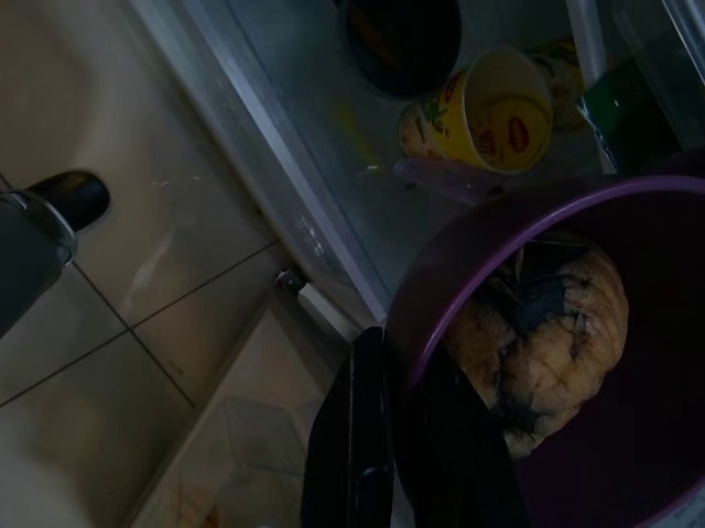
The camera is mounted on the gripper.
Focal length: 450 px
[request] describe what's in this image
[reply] A dim wrist-camera view shows a purple container with a wrinkled tan and dark lump inside, held near an open clear drawer with a yellow printed cup in it, above a tiled floor.
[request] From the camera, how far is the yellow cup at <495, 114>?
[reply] Approximately 33 cm.
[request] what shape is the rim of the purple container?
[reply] The rim is round.
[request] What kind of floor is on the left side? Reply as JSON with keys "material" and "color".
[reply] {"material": "tile", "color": "beige"}
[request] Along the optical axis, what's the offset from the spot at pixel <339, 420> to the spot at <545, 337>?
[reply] The spot at <545, 337> sits 4 cm further back.
